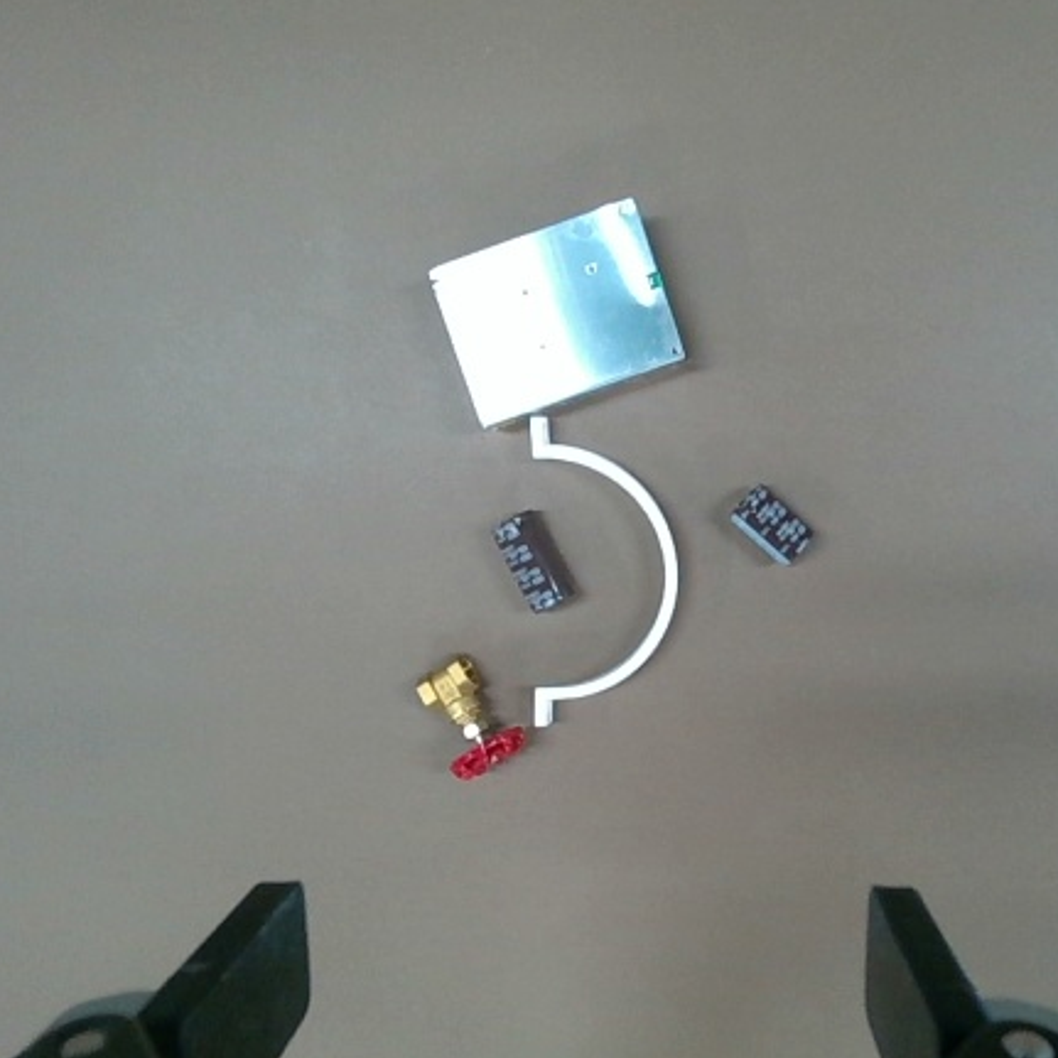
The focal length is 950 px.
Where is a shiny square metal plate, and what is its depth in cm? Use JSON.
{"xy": [558, 312], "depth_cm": 56.6}
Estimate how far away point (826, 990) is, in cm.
65.5
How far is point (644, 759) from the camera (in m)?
0.638
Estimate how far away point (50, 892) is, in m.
0.666
